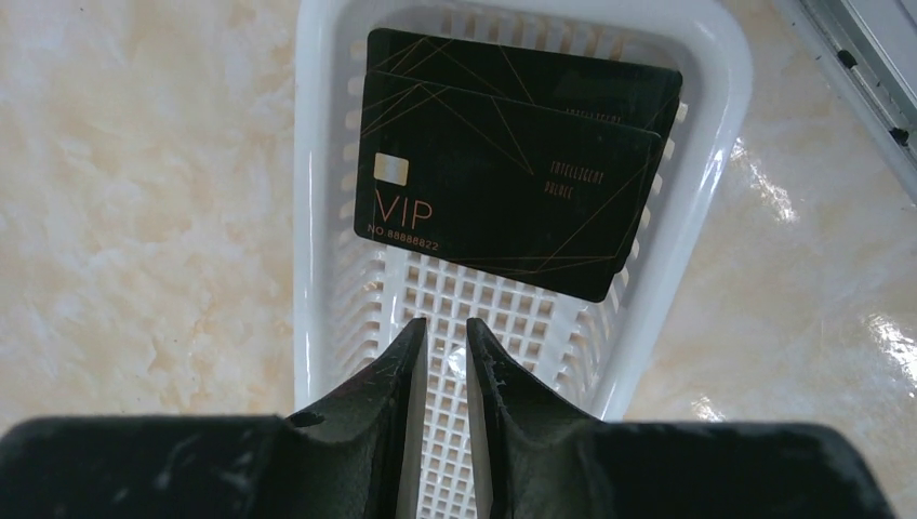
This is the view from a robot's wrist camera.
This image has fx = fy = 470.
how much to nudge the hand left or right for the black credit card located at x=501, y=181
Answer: right by 1.7 cm
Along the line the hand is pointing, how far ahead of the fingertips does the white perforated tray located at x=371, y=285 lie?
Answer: approximately 3.4 cm
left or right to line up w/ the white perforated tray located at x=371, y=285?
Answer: left
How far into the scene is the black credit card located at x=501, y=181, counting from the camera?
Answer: approximately 13.9 cm
